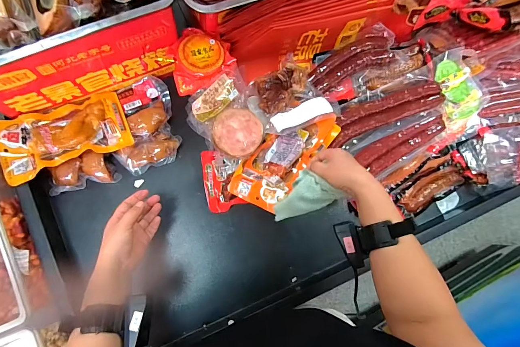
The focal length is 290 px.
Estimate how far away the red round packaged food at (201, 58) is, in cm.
54.8
